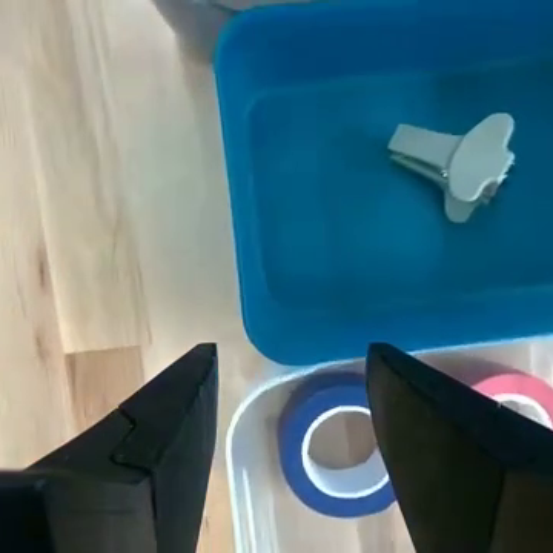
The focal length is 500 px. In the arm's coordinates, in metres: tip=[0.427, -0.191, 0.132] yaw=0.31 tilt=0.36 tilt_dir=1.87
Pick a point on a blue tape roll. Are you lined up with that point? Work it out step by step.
Blue tape roll: at (346, 492)
Going straight down, the gripper lands at: (279, 324)
Error right in the picture ≈ 0.033 m
Error up in the picture ≈ -0.080 m
Picture right, in the arm's axes = (cos(yaw), sin(yaw)) = (cos(0.31), sin(0.31)) = (0.952, 0.305)
Picture up, in the arm's axes = (-sin(yaw), cos(yaw)) = (-0.305, 0.952)
Move = error right × picture right + error up × picture up = 0.033 × (0.952, 0.305) + (-0.080) × (-0.305, 0.952) = (0.056, -0.066) m
Target = tip + move = (0.427, -0.191) + (0.056, -0.066) = (0.483, -0.257) m
Length of the move = √(0.056² + (-0.066)²) = 0.087 m
Lined up (within 0.02 m)? 0.087 ≥ 0.02, so no
